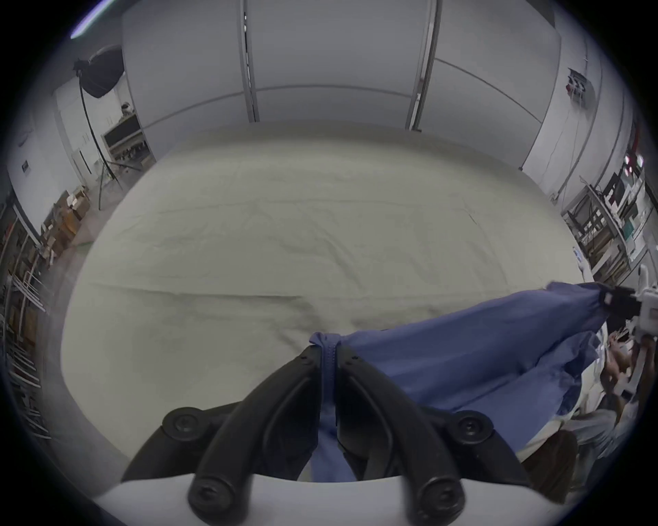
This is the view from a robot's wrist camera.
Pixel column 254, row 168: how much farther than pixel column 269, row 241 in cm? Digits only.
12.4
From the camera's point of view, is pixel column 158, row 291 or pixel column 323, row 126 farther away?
pixel column 323, row 126
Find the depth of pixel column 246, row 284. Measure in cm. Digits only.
26.8
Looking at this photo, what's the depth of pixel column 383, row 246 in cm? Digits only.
31.4
